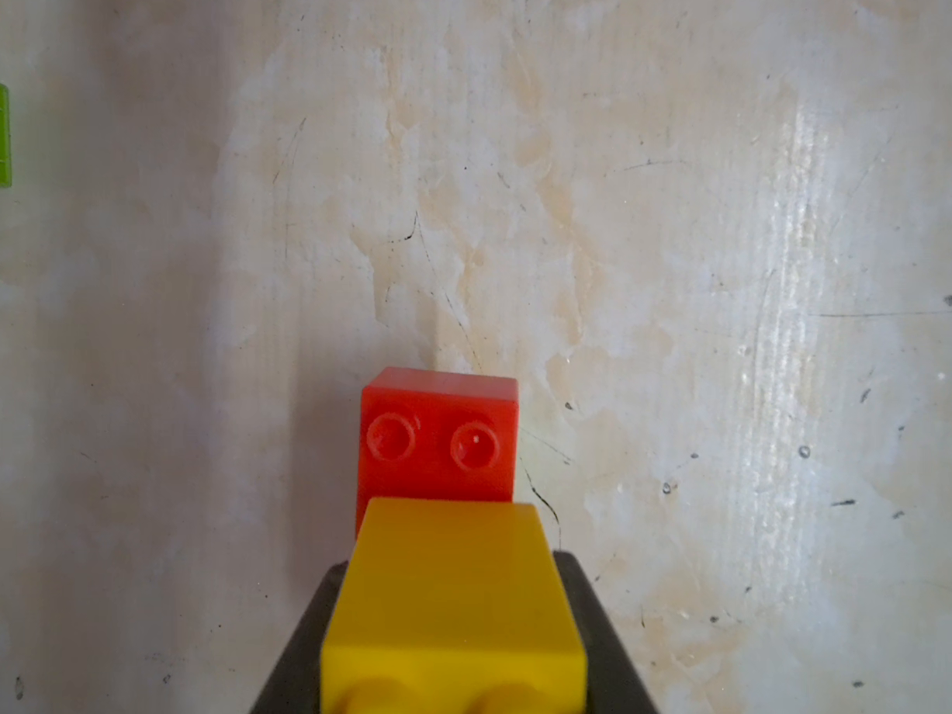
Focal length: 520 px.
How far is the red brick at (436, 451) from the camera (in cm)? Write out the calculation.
Real span ≈ 3.0 cm
Opposite edges: (359, 448), (515, 456)
Apparent span = sqrt((515 - 359)^2 + (456 - 448)^2) = 156 px
Depth = focal length * real span / apparent span = 520 * 3.0 / 156 = 10.0 cm
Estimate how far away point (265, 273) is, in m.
0.168
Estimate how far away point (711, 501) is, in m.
0.155
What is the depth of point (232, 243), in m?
0.169
